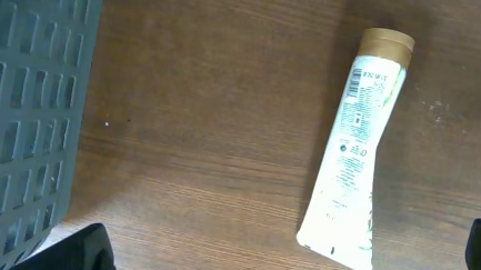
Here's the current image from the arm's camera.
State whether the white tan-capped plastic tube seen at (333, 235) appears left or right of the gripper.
Easy: right.
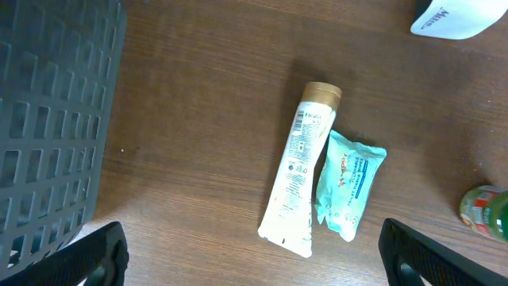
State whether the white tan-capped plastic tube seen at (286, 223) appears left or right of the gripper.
Easy: right.
